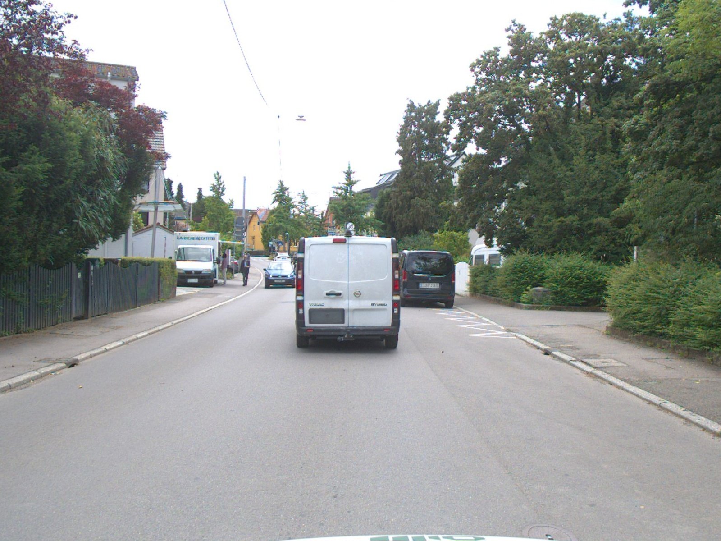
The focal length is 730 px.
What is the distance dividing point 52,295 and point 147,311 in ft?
16.7

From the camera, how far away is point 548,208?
84.2 feet

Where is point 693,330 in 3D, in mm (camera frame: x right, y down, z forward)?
(5535, 944, 11892)

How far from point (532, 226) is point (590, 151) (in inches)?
206

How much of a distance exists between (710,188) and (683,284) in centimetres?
263

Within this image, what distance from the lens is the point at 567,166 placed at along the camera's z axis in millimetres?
26966

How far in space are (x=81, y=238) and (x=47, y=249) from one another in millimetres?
4264

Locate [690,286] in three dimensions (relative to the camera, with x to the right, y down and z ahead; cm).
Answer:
(580, 28, 1258)

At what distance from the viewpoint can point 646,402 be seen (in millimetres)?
8542

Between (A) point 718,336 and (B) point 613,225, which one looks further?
(B) point 613,225

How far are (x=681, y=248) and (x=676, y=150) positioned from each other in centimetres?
202

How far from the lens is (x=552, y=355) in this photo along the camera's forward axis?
42.9 ft

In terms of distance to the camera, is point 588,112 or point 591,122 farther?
point 588,112

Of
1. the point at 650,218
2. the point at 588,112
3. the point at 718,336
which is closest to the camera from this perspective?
the point at 718,336

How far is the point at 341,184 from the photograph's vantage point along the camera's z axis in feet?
188

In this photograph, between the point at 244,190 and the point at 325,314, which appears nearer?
the point at 325,314

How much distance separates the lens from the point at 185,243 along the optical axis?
128 ft

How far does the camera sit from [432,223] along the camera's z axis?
192 feet

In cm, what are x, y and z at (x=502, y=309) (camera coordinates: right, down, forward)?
(455, 119, 2318)

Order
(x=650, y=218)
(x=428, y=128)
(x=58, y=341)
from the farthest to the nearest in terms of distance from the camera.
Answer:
(x=428, y=128) → (x=650, y=218) → (x=58, y=341)

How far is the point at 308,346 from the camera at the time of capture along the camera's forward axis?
12891 millimetres

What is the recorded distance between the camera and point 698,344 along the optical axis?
11964 millimetres

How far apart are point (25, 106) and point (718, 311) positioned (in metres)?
11.6
